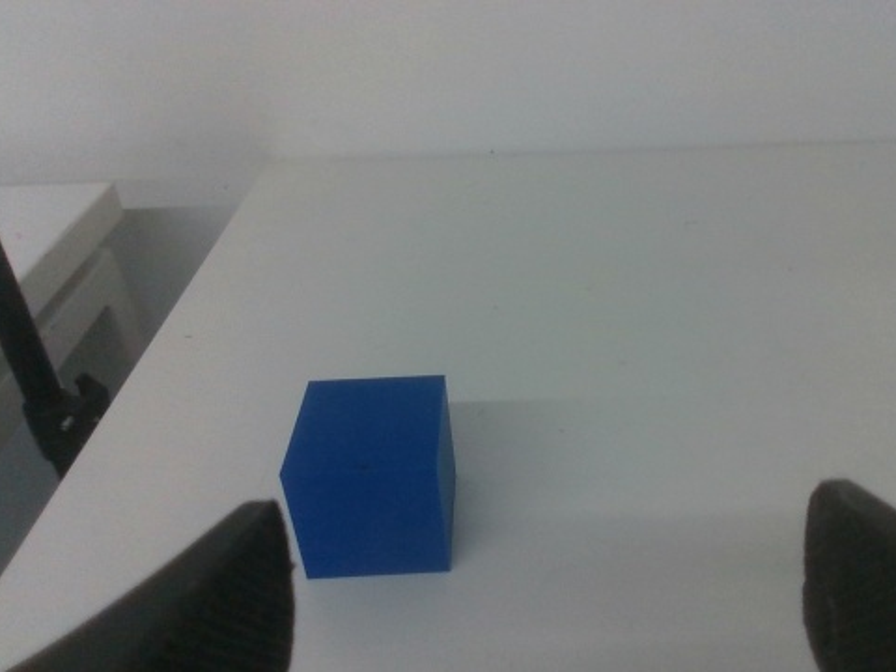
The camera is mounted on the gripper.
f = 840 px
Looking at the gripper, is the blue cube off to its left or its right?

left

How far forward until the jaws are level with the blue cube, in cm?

13.6 cm

